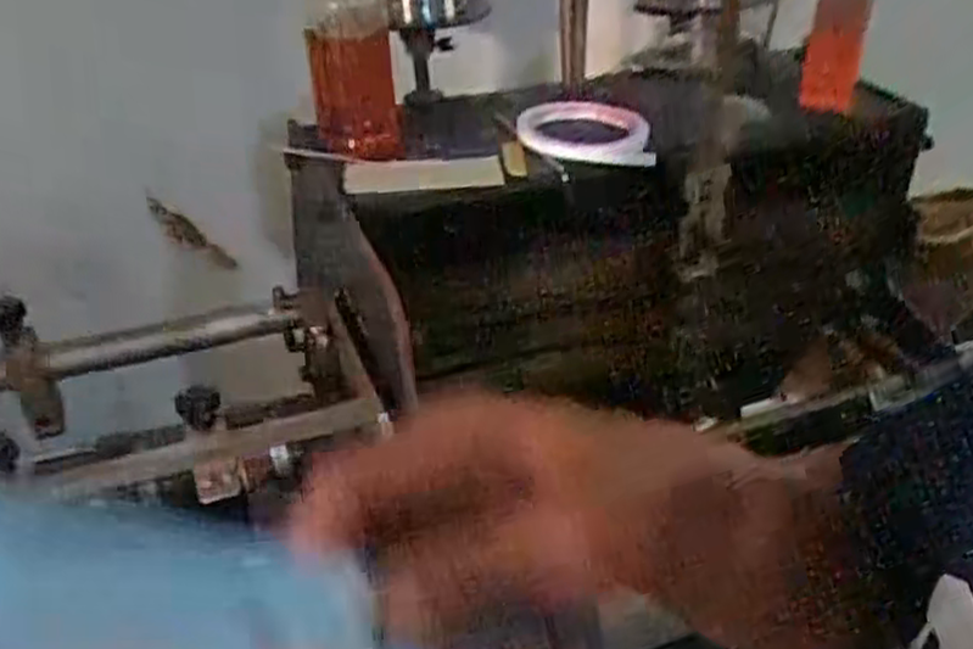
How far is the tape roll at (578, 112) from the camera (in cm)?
67.2
